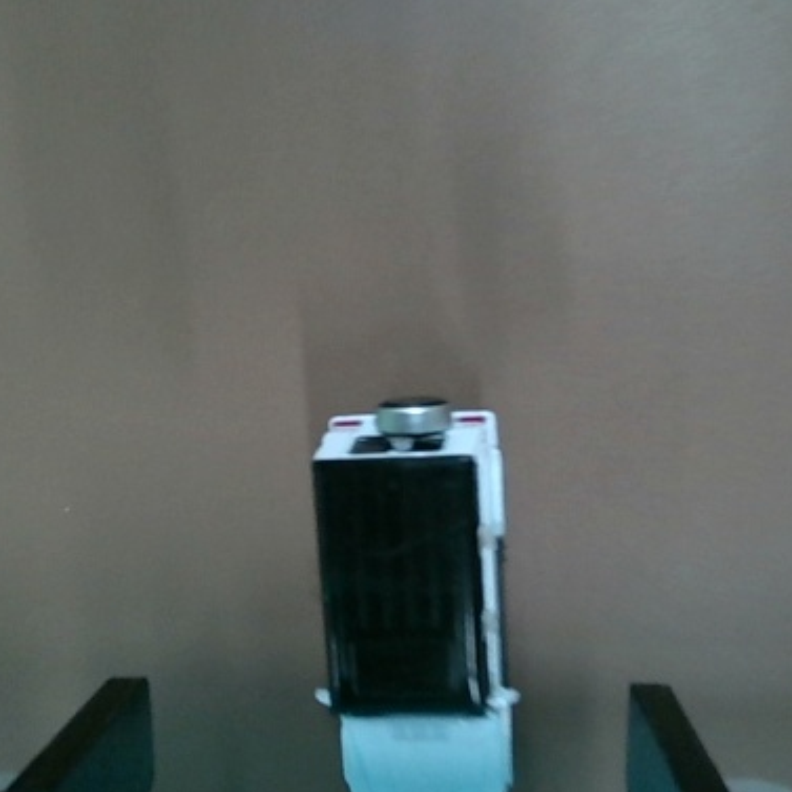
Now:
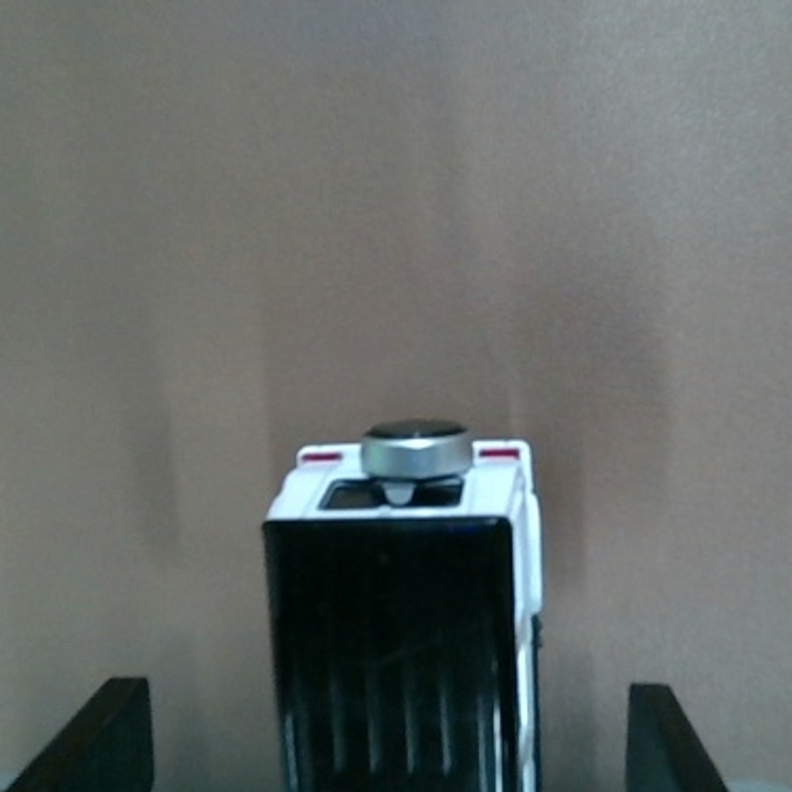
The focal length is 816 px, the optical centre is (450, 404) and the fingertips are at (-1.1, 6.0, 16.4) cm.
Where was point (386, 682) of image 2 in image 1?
[394, 567]
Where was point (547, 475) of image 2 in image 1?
[507, 437]
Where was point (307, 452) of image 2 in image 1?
[336, 420]
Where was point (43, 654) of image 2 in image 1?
[118, 590]
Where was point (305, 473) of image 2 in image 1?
[336, 433]
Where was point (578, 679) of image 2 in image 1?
[533, 585]
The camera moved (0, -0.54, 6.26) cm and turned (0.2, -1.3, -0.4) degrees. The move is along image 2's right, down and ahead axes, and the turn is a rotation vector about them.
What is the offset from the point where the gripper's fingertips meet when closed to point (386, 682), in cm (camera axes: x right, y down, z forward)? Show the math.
Same point in image 1: (394, 567)
Lens distortion: small
Without the rotation = (394, 567) rotated by (-0.2, 1.3, 0.4) degrees = (411, 569)
Parallax in y = 569 - 682 = -113 px
Pixels from centre = 569 - 404 = 165 px
Depth = (focal length * move down - pixels from centre * move ahead) / parallax = (816 * (-0.54) - 165 * 6.26) / (-113) = (-440.64 - 1032.9) / (-113) = -1473.54 / (-113) = 13.0 cm
Right of the camera = (x - centre x) * depth / focal length = (386 - 450) * 13.0 / 816 = -1.0 cm
Down from the camera = (y - centre y) * depth / focal length = (682 - 404) * 13.0 / 816 = 4.4 cm
From the fingertips = (right, down, depth) - fingertips = (-1.0, 4.4, 13.0) - (-1.1, 6.0, 16.4) = (0.1, -1.6, -3.4) cm
Between the fingers? no
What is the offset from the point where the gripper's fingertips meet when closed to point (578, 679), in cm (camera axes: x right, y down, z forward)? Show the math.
Same point in image 1: (533, 585)
Lens distortion: small
Without the rotation = (533, 585) rotated by (-0.2, 1.3, 0.4) degrees = (551, 589)
Parallax in y = 589 - 679 = -90 px
Pixels from centre = 589 - 404 = 185 px
Depth = (focal length * move down - pixels from centre * move ahead) / parallax = (816 * (-0.54) - 185 * 6.26) / (-90) = (-440.64 - 1158.1) / (-90) = -1598.74 / (-90) = 17.8 cm
Right of the camera = (x - centre x) * depth / focal length = (578 - 450) * 17.8 / 816 = 2.8 cm
Down from the camera = (y - centre y) * depth / focal length = (679 - 404) * 17.8 / 816 = 6.0 cm
From the fingertips = (right, down, depth) - fingertips = (2.8, 6.0, 17.8) - (-1.1, 6.0, 16.4) = (3.9, 0.0, 1.4) cm
Between the fingers? maybe
